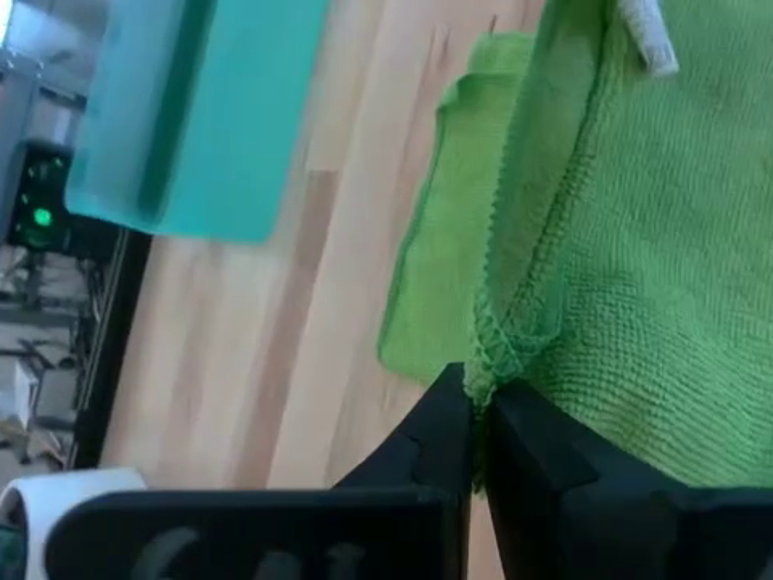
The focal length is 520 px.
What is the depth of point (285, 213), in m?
0.32
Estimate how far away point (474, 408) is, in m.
0.09
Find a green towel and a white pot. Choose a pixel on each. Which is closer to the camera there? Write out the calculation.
Green towel: pixel (429, 311), depth ≈ 23.4 cm
White pot: pixel (50, 493), depth ≈ 33.4 cm
Compare the depths: 23.4 < 33.4
Closer: green towel
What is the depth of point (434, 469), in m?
0.06
